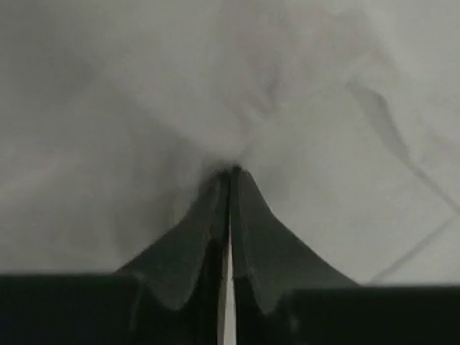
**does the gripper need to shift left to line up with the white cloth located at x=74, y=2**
yes

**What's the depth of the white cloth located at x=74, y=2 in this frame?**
Somewhere near 13.2 centimetres.

